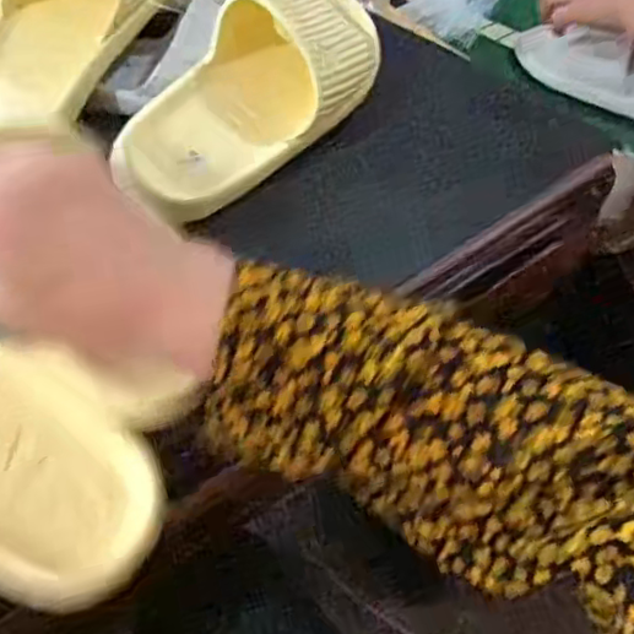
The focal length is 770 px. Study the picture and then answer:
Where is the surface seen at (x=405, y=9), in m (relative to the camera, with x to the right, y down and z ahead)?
(0.116, -0.404, 0.998)

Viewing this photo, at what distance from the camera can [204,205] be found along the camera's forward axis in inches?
19.43

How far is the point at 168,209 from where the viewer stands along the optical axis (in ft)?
1.57

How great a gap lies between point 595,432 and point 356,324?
0.10 meters

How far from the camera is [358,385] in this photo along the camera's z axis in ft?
1.00

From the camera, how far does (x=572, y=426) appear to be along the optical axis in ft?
0.97

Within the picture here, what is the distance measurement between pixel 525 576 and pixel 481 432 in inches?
2.28

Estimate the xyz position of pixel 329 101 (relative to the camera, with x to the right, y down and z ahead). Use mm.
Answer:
(9, -152, 537)

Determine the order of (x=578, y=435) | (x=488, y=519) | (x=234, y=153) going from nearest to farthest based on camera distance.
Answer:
(x=578, y=435) → (x=488, y=519) → (x=234, y=153)

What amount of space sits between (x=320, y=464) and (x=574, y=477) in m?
0.10

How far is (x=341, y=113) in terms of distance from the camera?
0.56 meters

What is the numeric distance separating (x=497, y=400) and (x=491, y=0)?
2.807ft

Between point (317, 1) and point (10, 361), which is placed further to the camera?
point (317, 1)

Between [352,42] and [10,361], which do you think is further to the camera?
[352,42]

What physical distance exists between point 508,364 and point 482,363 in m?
0.01

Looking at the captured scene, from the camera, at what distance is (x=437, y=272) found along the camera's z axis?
0.52 meters

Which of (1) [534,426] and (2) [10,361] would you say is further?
(2) [10,361]

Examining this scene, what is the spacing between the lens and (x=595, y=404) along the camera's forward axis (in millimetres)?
309

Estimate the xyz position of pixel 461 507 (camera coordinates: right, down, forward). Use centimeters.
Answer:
(6.1, 8.0, 32.9)

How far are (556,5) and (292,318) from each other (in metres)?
0.64

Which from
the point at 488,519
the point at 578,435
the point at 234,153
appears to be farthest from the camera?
the point at 234,153

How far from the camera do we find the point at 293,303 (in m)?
0.31

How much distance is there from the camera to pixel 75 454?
34.4 cm
